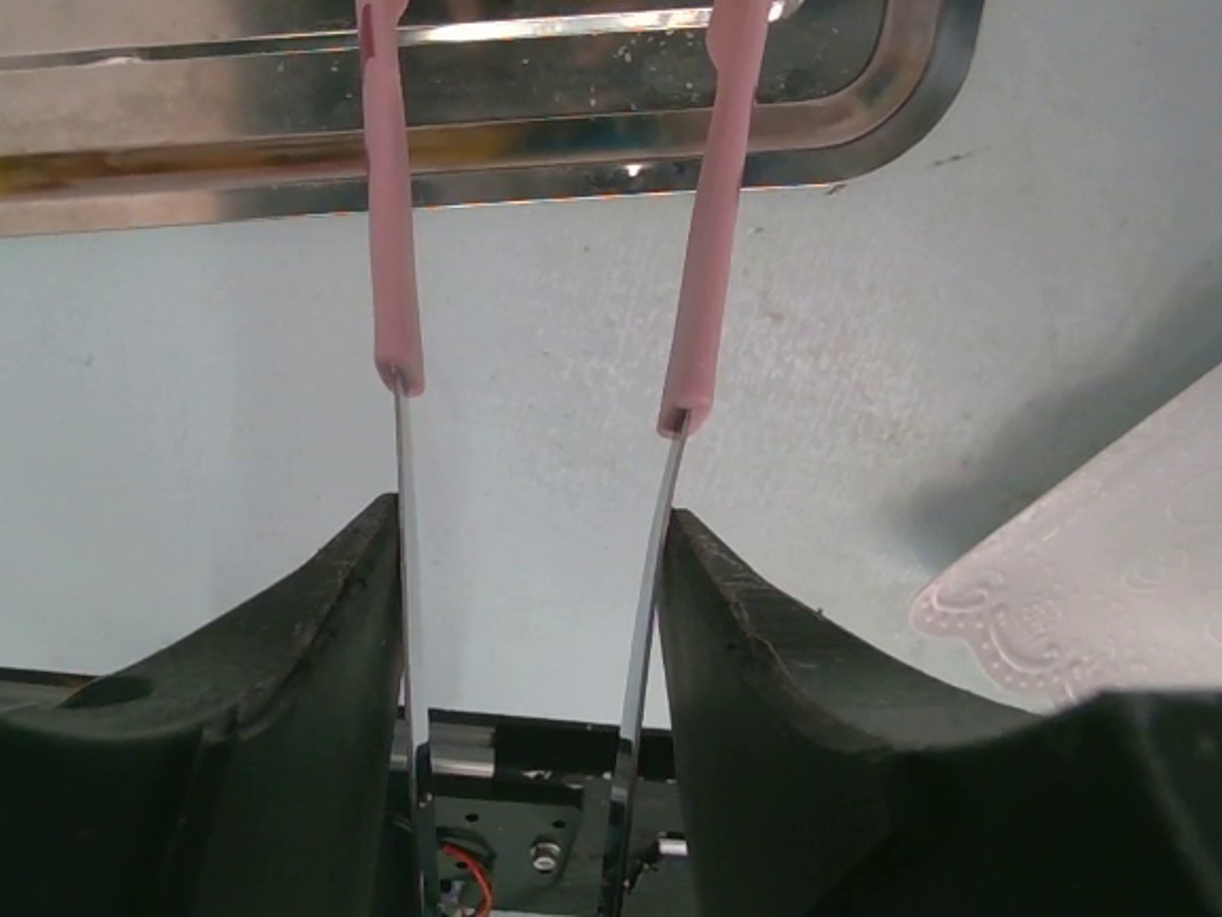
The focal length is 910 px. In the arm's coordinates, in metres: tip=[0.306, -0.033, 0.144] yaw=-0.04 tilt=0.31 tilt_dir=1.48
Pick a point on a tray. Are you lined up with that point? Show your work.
Tray: pixel (92, 79)
Spot straight below the gripper: (532, 218)
Offset right in the picture ≈ -0.116 m
Offset up in the picture ≈ 0.041 m
Picture right, in the arm's axes = (cos(yaw), sin(yaw)) = (cos(-0.04), sin(-0.04)) = (0.999, -0.040)
Picture up, in the arm's axes = (-sin(yaw), cos(yaw)) = (0.040, 0.999)
Move = offset right × picture right + offset up × picture up = -0.116 × (0.999, -0.040) + 0.041 × (0.040, 0.999) = (-0.114, 0.046) m
Target = tip + move = (0.306, -0.033) + (-0.114, 0.046) = (0.192, 0.013) m
Length of the move = √((-0.114)² + 0.046²) = 0.123 m
Lined up (within 0.02 m)? 0.123 ≥ 0.02, so no
